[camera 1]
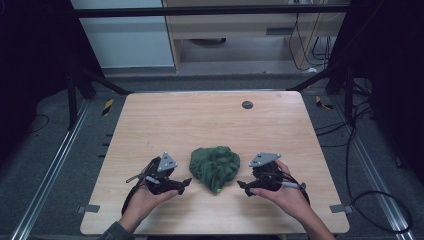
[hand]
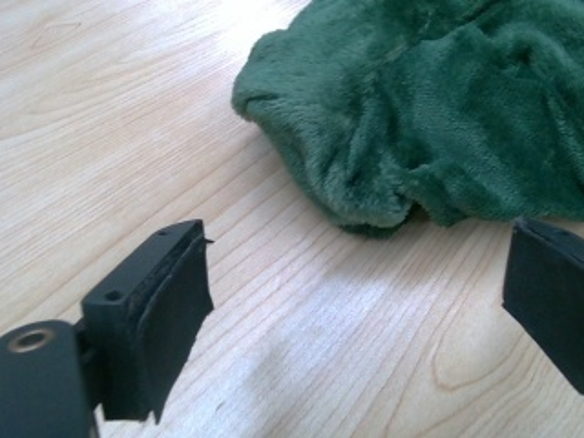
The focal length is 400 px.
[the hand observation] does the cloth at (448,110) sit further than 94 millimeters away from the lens Yes
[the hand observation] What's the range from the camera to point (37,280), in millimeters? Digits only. 169
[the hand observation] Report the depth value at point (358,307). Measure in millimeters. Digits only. 152
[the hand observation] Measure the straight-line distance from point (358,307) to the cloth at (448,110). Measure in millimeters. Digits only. 80
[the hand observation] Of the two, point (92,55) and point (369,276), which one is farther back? point (92,55)
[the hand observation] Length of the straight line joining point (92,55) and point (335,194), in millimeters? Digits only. 182
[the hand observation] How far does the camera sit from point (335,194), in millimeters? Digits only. 144
